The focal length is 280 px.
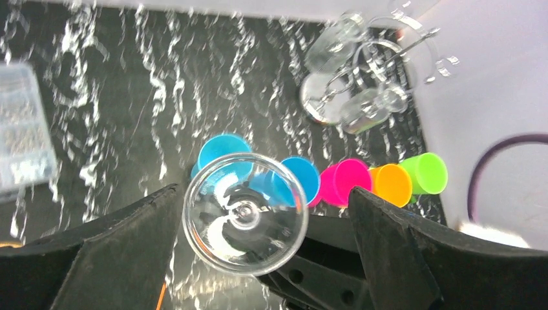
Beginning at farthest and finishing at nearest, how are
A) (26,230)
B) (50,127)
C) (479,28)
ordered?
(479,28) > (50,127) > (26,230)

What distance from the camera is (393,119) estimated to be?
78.1 cm

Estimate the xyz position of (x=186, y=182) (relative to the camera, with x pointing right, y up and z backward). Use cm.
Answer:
(-16.3, -4.9, -55.1)

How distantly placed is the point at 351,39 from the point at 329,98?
0.223 metres

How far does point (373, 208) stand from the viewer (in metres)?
0.114

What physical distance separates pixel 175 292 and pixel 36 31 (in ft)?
1.784

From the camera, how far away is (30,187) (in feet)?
1.507

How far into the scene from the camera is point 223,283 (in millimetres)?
539

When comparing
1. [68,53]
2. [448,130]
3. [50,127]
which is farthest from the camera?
[448,130]

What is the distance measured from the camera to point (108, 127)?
0.521m

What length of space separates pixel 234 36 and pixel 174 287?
55.1 centimetres

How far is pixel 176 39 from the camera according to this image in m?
0.603

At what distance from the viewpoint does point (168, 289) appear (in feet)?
1.648

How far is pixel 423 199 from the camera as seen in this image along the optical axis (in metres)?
0.762

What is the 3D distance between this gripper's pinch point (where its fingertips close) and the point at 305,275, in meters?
0.058

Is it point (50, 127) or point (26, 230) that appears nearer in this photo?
point (26, 230)

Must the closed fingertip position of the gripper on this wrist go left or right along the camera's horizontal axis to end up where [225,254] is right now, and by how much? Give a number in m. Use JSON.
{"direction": "left", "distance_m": 0.022}

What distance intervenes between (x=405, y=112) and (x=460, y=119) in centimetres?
13.7

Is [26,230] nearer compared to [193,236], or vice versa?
[193,236]

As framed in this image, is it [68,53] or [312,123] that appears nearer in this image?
[68,53]

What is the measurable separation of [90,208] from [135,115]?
18.8 centimetres

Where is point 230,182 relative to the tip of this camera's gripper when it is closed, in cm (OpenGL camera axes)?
(-2.2, 0.2, -2.8)

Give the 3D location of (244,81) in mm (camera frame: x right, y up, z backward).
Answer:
(-56, 174, -640)

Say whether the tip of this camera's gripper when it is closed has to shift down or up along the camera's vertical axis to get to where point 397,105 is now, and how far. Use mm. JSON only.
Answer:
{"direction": "up", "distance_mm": 106}

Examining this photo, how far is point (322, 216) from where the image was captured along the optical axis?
0.182 metres

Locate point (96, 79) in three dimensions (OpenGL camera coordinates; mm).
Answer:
(-330, 149, -530)

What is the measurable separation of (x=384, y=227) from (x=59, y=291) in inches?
3.91
